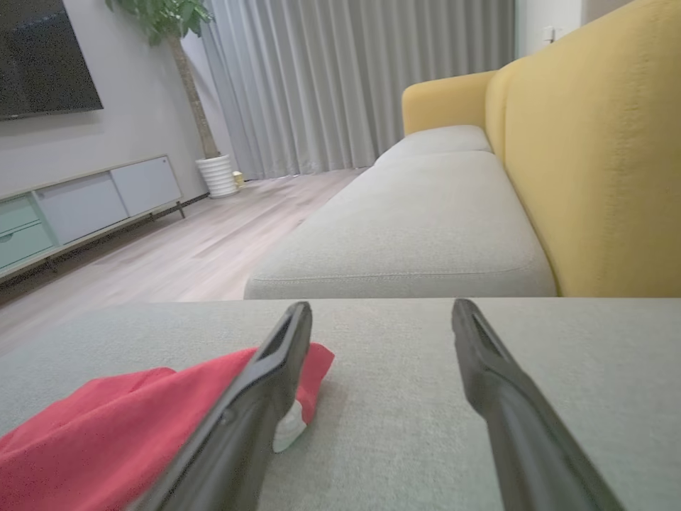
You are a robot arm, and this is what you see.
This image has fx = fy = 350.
Give a pixel on the low cabinet, and its distance along the optical axis in m. It may not be in the frame, in which case answer 'none'. Answer: 29,219, 1.97 metres
